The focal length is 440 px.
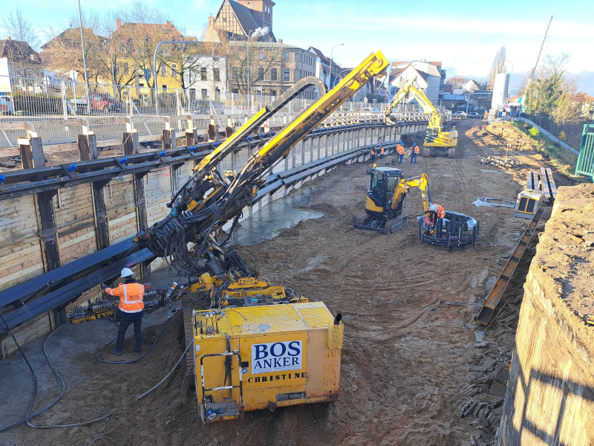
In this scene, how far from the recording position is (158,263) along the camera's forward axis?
14.0 meters

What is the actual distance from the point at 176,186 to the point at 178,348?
24.1 ft

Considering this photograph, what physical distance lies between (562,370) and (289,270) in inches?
386

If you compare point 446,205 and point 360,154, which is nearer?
point 446,205

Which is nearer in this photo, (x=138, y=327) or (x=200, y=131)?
(x=138, y=327)

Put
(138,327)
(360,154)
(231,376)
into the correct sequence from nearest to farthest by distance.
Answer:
1. (231,376)
2. (138,327)
3. (360,154)

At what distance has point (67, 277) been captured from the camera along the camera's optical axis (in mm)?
10223

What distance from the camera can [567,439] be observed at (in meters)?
3.99

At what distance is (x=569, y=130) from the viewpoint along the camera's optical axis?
53207mm

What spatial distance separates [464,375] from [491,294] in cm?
273

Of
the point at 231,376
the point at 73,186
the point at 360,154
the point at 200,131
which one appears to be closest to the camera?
the point at 231,376

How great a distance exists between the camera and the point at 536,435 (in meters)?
4.70

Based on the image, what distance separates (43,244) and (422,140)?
136 ft

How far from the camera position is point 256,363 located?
622 cm

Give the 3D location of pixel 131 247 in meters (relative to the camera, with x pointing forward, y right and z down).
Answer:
(12.18, -4.61, 0.67)

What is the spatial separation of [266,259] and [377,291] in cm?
399

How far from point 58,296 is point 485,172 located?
2988 cm

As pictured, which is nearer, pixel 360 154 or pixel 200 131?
pixel 200 131

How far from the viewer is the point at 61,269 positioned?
33.3ft

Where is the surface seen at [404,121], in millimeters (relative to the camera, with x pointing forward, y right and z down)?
(50971, 12273, -11619)

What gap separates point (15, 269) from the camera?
9175 mm

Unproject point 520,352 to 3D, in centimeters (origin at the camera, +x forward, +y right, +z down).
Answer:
(587, 292, 170)

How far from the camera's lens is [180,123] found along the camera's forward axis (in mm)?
17141
